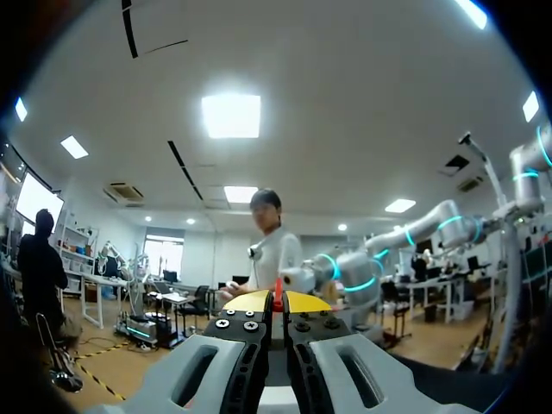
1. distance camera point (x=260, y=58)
1.091 metres
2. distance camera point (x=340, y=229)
4.914 metres
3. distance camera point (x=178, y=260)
4.618 metres
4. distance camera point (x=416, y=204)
3.862 metres
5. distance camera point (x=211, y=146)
2.076 metres
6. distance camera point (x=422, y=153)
2.031 metres
